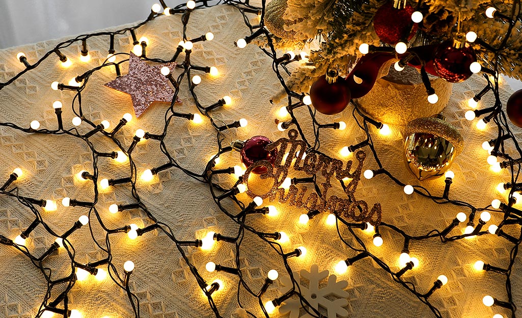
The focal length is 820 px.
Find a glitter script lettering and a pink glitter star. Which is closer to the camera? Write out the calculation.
Glitter script lettering: pixel (316, 170), depth ≈ 74.0 cm
Pink glitter star: pixel (144, 84), depth ≈ 85.3 cm
Comparison: 74.0 < 85.3
Closer: glitter script lettering
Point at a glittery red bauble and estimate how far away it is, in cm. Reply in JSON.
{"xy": [454, 62], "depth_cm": 66.6}
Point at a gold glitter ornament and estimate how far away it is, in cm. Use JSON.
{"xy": [431, 146], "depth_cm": 76.3}
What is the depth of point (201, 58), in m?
0.88
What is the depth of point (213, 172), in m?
0.79
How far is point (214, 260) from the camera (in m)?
0.75
